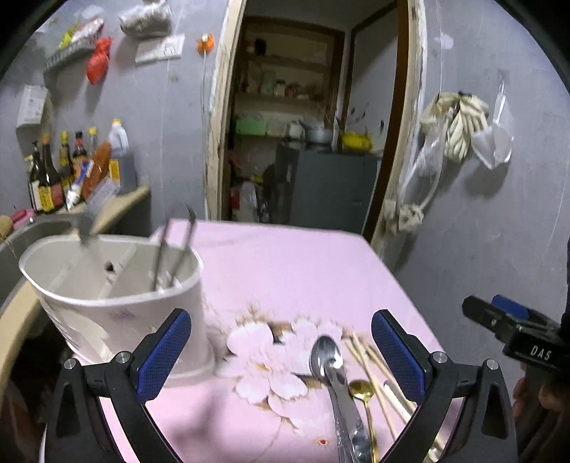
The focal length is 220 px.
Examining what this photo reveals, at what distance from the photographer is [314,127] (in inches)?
49.04

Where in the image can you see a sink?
(32, 234)

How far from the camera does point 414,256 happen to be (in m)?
0.82

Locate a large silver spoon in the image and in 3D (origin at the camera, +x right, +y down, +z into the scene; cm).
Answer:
[331, 373], at (5.1, 12.8, 19.5)

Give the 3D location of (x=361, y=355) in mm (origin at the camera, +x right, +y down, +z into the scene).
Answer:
(94, 125, 223)

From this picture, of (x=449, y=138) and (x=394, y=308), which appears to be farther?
(x=449, y=138)

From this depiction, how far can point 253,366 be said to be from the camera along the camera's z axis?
0.654 ft

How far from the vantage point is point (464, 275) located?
550 mm

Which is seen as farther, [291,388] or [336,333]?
[336,333]

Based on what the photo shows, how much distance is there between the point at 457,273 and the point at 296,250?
62.0cm

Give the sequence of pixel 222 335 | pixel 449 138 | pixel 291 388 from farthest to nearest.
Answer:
pixel 449 138 → pixel 222 335 → pixel 291 388

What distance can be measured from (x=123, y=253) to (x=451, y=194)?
90.2 centimetres

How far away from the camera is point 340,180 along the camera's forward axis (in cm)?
111.1

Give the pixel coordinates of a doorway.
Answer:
(303,142)

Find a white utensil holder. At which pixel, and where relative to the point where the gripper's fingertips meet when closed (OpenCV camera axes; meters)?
(118,299), offset (-0.095, -0.005, -0.031)

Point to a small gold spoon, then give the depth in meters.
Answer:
[362,391], 0.177 meters

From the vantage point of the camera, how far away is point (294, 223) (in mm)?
1198

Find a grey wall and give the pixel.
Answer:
(491, 232)

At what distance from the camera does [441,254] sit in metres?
0.67

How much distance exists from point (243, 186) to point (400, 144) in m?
1.18

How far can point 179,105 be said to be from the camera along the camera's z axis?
52.6cm

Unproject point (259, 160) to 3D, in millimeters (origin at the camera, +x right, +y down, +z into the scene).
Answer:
(-195, -769, 1813)

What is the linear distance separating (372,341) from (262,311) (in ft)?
0.48
